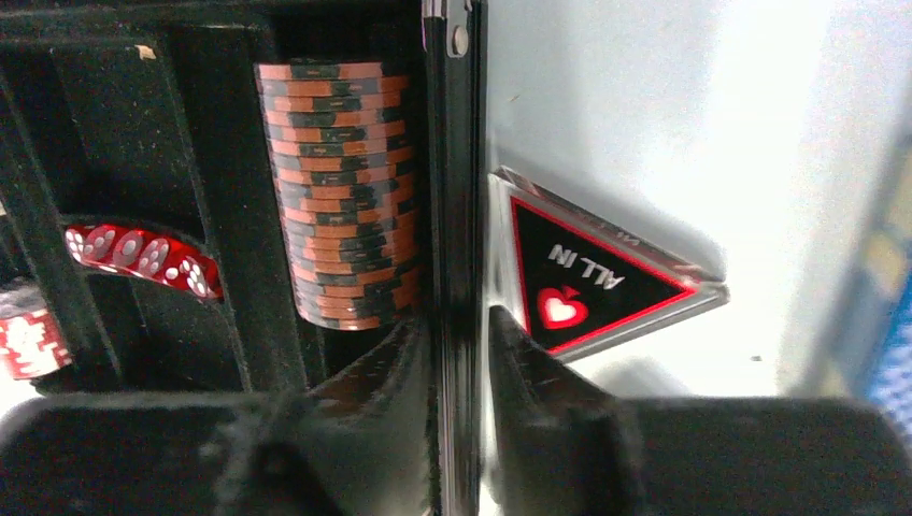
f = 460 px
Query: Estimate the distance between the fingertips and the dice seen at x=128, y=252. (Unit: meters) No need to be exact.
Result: 0.14 meters.
